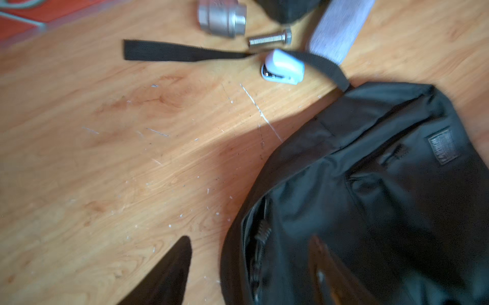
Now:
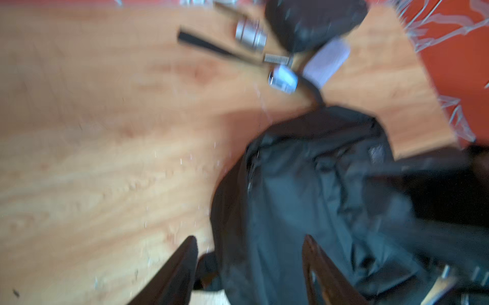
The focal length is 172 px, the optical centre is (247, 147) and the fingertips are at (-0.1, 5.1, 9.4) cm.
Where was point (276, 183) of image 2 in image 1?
[300, 225]
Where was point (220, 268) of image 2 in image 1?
out of view
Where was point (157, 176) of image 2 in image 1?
[145, 253]
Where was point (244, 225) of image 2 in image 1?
out of view
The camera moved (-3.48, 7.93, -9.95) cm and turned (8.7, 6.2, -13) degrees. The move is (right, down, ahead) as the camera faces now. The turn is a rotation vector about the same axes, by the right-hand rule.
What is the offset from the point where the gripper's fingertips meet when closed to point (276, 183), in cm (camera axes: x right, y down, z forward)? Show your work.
In image 1: (300, 225)
Lens distortion: small
With the camera's turn undone = (300, 225) rotated by (-8.7, -6.2, 13) degrees = (261, 266)
Parallax in y = 266 − 183 = 83 px
Pixels from centre = 266 − 147 = 119 px
Depth = (focal length × move down − pixels from centre × move ahead) ÷ parallax = (172 × 7.93 − 119 × (-9.95)) ÷ 83 = (1363.96 − (-1184.05)) ÷ 83 = 2548.01 ÷ 83 = 30.7 cm
Right of the camera ≈ 5.3 cm
Down from the camera ≈ 6.1 cm
Offset = (right, down, depth) − fingertips = (5.3, 6.1, 30.7) − (-0.1, 5.1, 9.4) = (5.4, 1.0, 21.3) cm
Between the fingers? no
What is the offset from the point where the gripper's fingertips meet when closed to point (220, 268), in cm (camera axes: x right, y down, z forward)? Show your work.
In image 1: out of view, so can't triangulate
Depth by eye ≈ 23.8 cm
Right of the camera ≈ -3.7 cm
Down from the camera ≈ 15.7 cm
Offset = (right, down, depth) − fingertips = (-3.7, 15.7, 23.8) − (-0.1, 5.1, 9.4) = (-3.6, 10.6, 14.4) cm
Between the fingers? no
